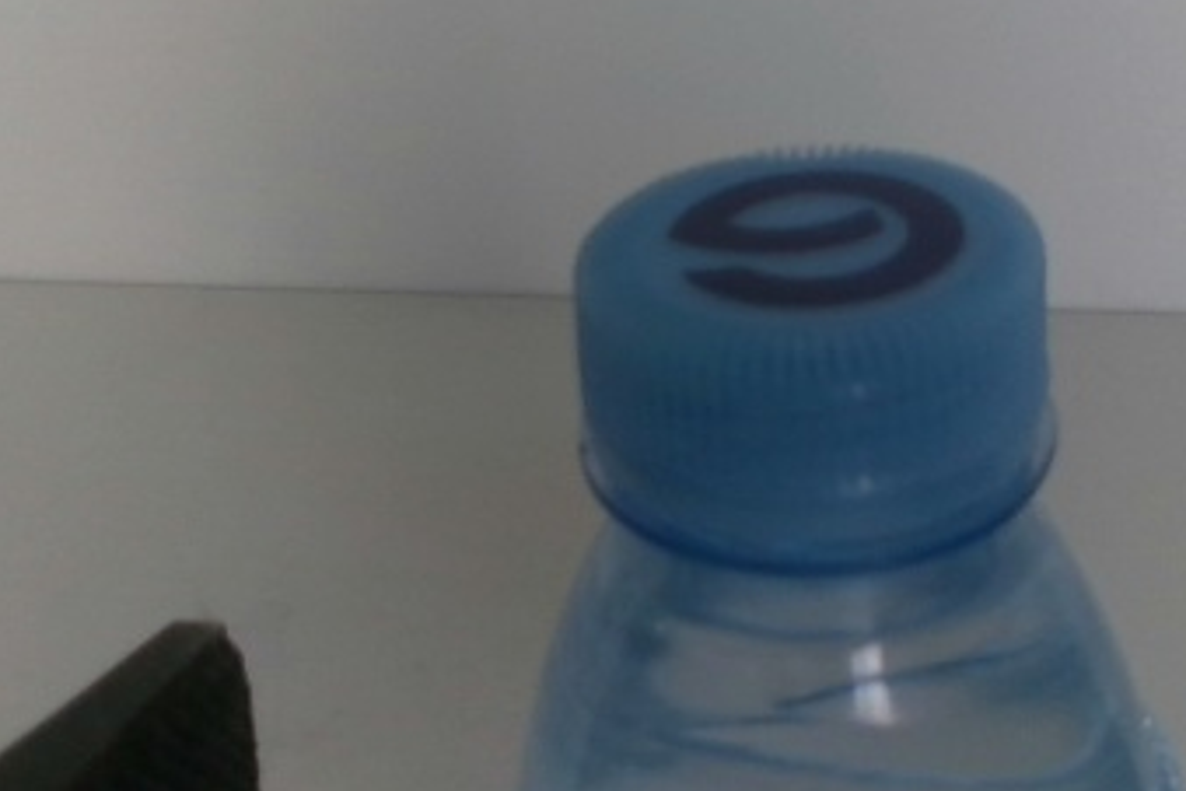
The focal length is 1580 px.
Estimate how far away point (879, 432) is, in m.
0.37
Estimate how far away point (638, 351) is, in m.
0.40
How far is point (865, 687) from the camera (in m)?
0.30
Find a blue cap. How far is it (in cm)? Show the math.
Position in the image: (809, 288)
Edge pixels: (582, 373), (1044, 352)
Size in the image = √((1044 - 582)² + (373 - 352)²) = 462 px
Real size ≈ 11.5 cm
Distance from the camera = focal length · real size / size in the image = 1580 · 11.5 / 462 = 39.3 cm
